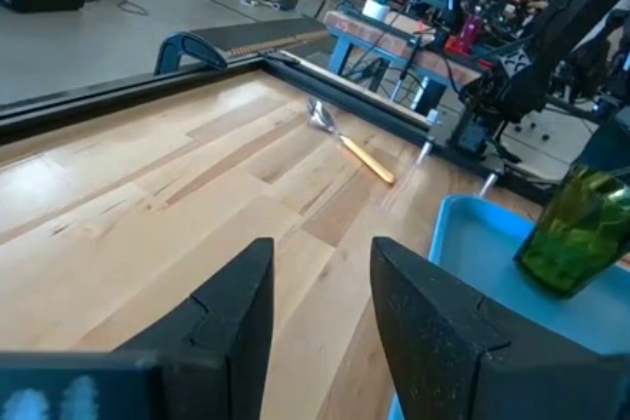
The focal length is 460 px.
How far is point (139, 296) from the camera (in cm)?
29.9
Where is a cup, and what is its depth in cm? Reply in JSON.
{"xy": [586, 226], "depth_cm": 42.4}
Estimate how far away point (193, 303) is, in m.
0.072
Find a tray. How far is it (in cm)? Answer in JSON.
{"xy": [627, 316], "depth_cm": 49.4}
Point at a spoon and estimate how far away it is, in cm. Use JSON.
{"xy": [319, 116], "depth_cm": 68.5}
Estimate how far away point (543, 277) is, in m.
0.467
